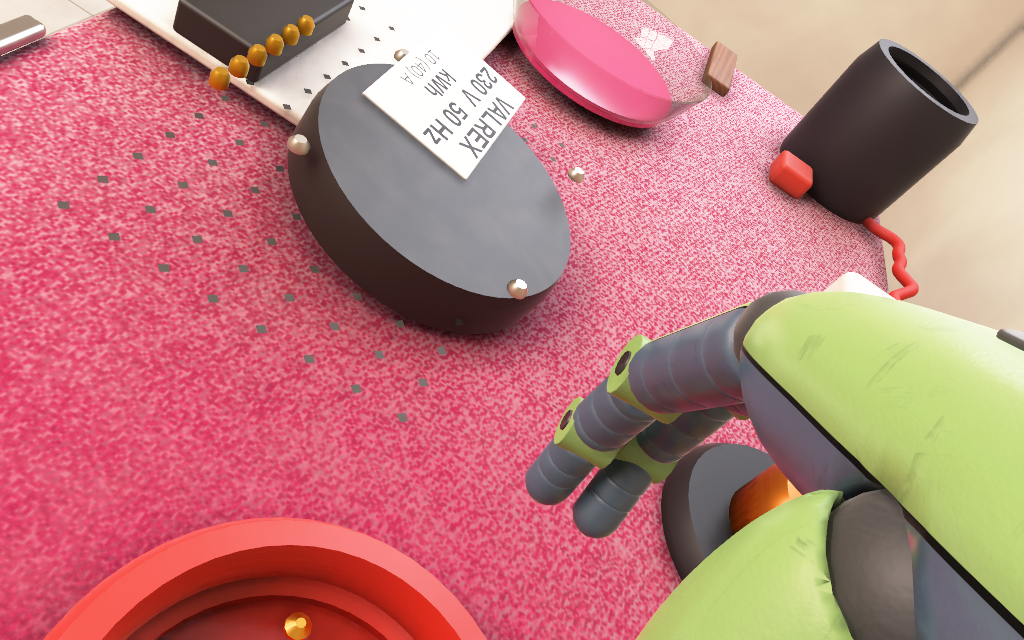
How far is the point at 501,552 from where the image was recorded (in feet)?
1.911

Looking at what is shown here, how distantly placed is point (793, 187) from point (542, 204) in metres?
0.613

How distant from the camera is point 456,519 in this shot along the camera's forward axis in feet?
1.907

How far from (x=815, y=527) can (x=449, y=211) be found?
630 mm

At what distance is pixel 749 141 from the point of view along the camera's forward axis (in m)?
1.312

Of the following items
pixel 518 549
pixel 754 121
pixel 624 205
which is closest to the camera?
pixel 518 549

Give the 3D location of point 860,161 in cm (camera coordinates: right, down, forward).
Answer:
(54.3, -24.7, 122.5)

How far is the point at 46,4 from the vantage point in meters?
1.847

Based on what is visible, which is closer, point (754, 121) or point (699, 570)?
point (699, 570)

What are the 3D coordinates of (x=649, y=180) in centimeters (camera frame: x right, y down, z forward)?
(18.5, -18.7, 105.6)

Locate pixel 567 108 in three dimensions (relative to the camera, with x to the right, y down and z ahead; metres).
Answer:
(0.075, -0.288, 1.070)

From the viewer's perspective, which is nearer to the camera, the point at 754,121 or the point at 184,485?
the point at 184,485

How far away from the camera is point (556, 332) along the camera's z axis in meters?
0.768

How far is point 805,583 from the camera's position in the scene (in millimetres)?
74

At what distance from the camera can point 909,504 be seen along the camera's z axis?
0.072 meters

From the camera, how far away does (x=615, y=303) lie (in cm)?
84.5

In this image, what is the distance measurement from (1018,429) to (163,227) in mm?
639

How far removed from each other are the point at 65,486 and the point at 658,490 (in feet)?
1.520

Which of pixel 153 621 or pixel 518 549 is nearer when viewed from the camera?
pixel 153 621

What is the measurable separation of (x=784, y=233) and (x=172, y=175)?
848 millimetres

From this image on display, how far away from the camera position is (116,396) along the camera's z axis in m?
0.514

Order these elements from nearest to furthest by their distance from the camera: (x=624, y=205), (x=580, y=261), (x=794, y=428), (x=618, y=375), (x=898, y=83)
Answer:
1. (x=794, y=428)
2. (x=618, y=375)
3. (x=580, y=261)
4. (x=624, y=205)
5. (x=898, y=83)

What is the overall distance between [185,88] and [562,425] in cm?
65.3
